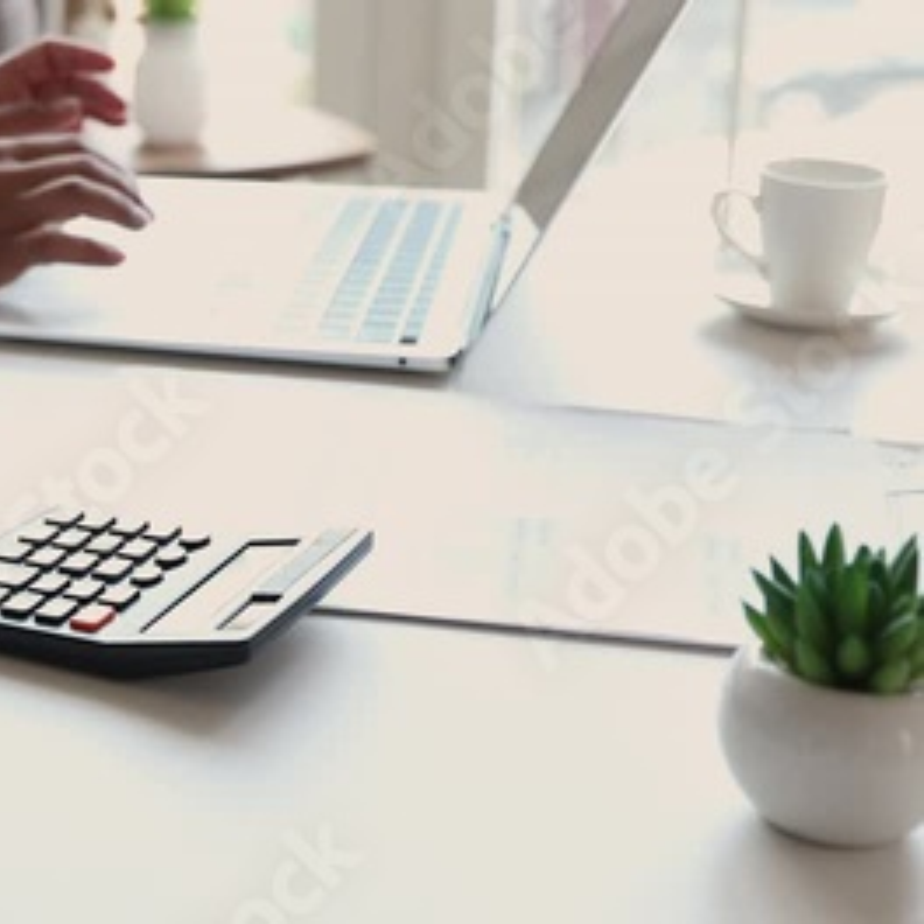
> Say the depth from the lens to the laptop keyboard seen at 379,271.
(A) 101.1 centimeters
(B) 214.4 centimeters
(B)
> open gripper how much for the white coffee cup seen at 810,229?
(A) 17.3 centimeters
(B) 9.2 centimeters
(B)
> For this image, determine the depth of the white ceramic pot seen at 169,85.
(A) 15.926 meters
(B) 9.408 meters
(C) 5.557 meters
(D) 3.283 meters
(D)
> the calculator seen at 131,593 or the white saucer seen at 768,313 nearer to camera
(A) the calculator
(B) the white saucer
(A)
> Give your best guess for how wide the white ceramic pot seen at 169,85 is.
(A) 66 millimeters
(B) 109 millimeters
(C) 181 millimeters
(A)
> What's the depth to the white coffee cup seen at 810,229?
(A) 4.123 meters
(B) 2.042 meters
(B)
